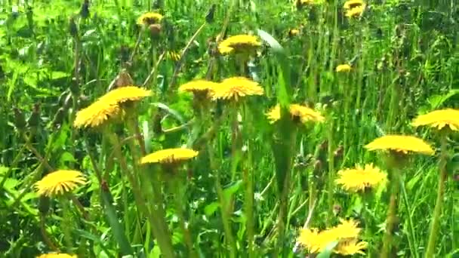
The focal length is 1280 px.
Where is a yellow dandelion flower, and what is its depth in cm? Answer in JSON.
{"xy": [401, 144], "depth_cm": 81.3}
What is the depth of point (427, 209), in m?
1.107
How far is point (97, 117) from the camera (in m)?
0.828
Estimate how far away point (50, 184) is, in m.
0.860
